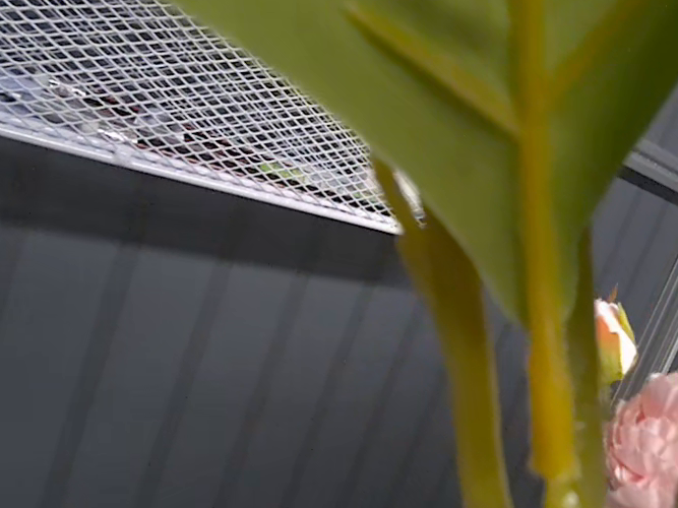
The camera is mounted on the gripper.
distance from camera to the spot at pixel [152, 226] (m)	0.490
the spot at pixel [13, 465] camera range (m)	0.515
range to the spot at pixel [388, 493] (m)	0.683
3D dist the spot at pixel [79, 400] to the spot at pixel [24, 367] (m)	0.039
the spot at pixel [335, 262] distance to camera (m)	0.556
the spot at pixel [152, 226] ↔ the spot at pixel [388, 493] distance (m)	0.340
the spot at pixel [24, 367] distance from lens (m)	0.493
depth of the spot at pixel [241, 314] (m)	0.540
